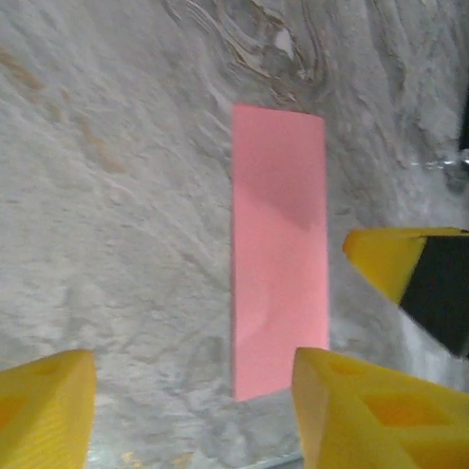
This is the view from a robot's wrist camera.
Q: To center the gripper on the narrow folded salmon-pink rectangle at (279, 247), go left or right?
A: right
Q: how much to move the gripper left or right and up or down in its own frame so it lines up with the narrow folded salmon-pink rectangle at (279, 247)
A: right: 6.2 cm / down: 7.6 cm
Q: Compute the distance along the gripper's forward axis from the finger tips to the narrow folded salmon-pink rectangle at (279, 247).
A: approx. 18.8 cm
